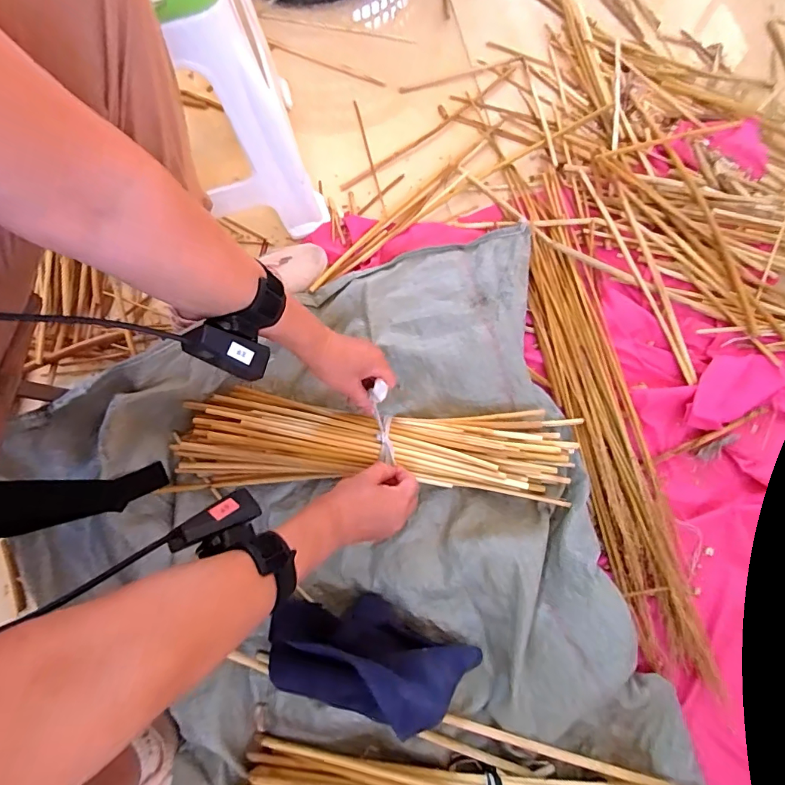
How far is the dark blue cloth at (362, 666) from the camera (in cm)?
48.7
